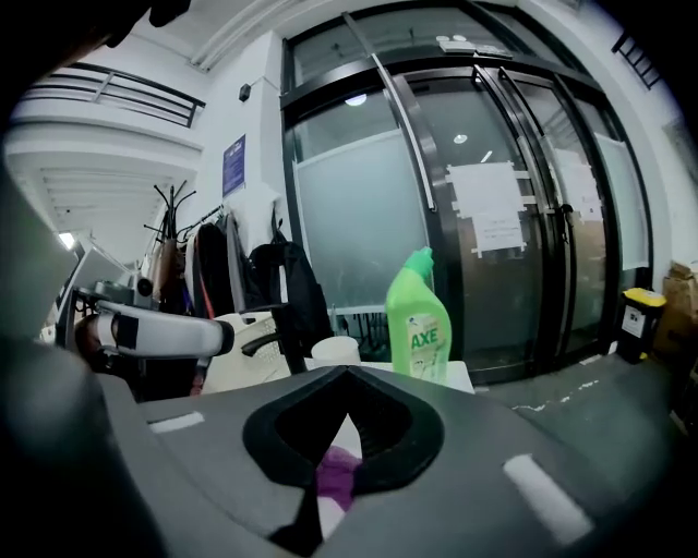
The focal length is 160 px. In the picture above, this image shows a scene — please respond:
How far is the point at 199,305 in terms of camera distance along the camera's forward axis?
0.676 meters

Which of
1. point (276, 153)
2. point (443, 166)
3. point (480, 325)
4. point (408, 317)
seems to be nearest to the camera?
point (408, 317)

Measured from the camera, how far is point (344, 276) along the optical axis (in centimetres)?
119.7

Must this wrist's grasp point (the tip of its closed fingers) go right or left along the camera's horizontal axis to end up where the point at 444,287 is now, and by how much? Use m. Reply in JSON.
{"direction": "right", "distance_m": 0.567}

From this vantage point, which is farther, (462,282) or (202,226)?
(462,282)

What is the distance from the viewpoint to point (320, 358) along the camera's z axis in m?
0.255

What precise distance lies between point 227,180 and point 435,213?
149.9cm

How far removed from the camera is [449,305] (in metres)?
0.891

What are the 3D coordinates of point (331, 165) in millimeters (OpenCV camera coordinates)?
(-133, -894, 1088)

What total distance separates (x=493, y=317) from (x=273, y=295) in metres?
1.278

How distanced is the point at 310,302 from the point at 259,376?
0.333 metres

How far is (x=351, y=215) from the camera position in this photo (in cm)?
110.0

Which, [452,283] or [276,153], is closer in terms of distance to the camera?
[452,283]

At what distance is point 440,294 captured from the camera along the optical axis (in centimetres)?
92.4

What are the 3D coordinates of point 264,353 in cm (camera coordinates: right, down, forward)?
(-19.7, 16.5, 34.6)

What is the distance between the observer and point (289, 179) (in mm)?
1143

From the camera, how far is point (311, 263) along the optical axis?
4.169ft

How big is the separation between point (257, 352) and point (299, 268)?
39.2 cm

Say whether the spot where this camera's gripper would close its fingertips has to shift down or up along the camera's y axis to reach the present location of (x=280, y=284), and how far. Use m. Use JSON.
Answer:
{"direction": "up", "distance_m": 0.045}

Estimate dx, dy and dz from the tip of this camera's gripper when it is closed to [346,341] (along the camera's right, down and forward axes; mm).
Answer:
(2, 57, 194)

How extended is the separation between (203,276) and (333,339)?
80.0 centimetres

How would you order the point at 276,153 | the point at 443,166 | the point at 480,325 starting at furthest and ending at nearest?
the point at 276,153, the point at 480,325, the point at 443,166

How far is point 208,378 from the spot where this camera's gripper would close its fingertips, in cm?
27.8

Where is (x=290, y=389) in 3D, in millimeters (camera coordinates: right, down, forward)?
(-29, 53, 72)

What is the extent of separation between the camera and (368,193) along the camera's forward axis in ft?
3.410

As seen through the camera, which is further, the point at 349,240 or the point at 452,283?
the point at 349,240

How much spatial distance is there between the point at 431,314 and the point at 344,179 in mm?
1193
